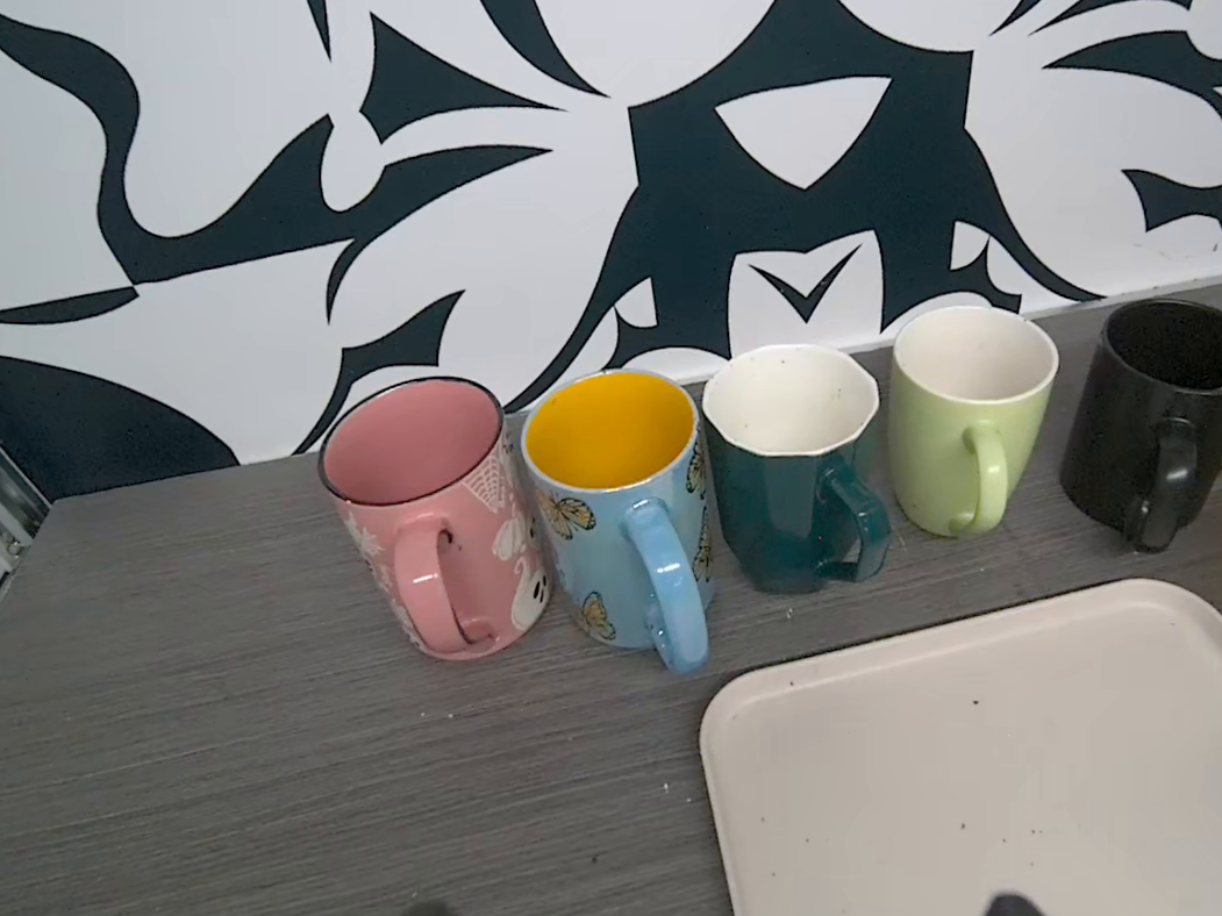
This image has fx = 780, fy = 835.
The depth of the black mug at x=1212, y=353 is 43.7 centimetres.
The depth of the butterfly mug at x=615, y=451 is 41.4 centimetres.
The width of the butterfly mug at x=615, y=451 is 8.0 centimetres.
